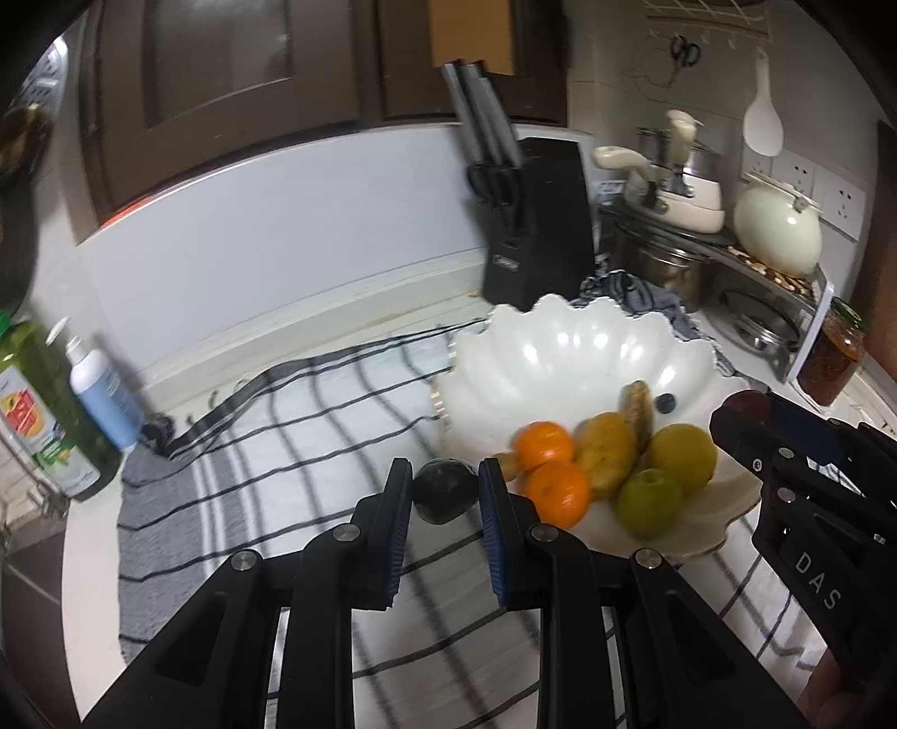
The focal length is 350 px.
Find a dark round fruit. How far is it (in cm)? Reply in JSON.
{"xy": [446, 489], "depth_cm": 12.1}
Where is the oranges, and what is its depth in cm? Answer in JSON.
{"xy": [558, 494], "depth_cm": 19.8}
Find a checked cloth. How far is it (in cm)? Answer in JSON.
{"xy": [314, 427], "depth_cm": 32.1}
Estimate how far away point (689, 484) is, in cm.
19.7
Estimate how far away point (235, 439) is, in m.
0.310
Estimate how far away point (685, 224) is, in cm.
37.0
